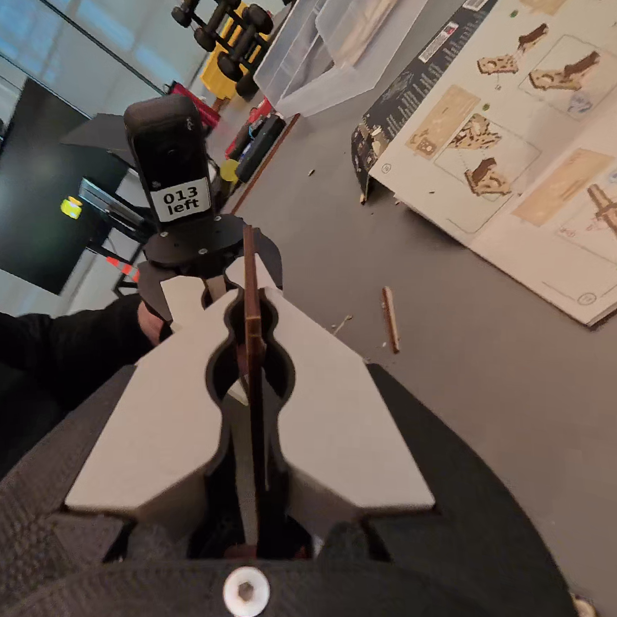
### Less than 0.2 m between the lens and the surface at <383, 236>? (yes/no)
no

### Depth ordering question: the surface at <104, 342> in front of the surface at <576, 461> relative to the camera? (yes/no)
no

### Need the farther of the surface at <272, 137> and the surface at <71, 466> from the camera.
the surface at <272, 137>

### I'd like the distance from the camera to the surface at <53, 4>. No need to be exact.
~3.73 m

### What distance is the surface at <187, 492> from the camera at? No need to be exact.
~0.06 m

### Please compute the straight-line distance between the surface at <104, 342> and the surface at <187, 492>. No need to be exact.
~0.36 m

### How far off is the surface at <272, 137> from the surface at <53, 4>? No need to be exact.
~4.86 m

